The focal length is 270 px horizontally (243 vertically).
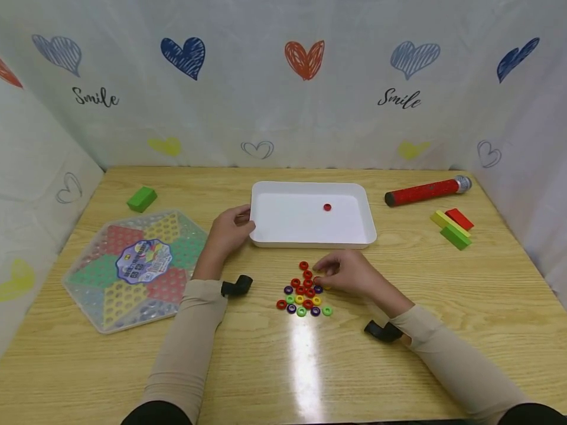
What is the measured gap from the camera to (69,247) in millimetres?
561

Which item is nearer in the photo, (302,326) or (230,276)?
(302,326)

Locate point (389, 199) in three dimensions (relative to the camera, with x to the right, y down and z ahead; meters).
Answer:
(0.263, -0.037, 0.678)

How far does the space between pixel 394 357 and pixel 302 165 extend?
0.527 metres

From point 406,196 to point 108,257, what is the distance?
680mm

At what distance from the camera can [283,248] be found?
0.594m

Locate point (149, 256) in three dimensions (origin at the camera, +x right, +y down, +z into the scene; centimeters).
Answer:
(-26.5, 9.7, 54.1)

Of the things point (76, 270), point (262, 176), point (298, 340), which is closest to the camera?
point (298, 340)

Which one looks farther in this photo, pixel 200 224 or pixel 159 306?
pixel 200 224

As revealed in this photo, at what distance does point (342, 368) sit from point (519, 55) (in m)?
0.713

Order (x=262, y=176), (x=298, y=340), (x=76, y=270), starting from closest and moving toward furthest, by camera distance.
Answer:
(x=298, y=340)
(x=76, y=270)
(x=262, y=176)

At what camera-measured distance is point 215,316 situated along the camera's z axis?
1.472 ft

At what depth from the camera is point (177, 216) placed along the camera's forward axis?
0.615m

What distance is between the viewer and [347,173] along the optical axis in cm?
75.7

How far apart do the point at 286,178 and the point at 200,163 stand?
0.779 feet

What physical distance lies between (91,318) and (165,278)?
132mm

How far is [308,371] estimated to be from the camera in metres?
0.444

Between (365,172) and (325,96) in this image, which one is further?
(365,172)

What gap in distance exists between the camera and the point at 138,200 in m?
0.614

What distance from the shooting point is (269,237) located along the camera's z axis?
600 millimetres

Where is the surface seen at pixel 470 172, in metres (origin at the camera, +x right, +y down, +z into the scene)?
(0.524, -0.123, 0.771)

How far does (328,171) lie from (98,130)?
0.560 m

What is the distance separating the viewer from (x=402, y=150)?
0.713 meters
